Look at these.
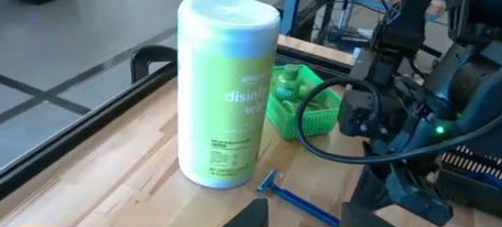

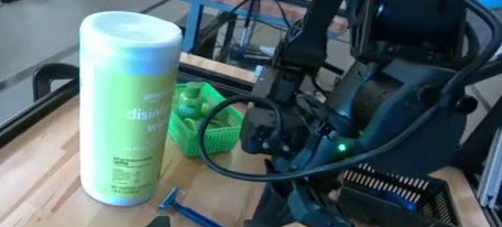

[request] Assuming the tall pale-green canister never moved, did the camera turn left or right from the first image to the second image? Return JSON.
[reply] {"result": "right"}
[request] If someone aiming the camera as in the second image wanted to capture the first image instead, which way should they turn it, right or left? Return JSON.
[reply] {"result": "left"}
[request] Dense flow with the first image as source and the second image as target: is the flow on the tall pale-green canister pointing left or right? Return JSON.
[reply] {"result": "left"}
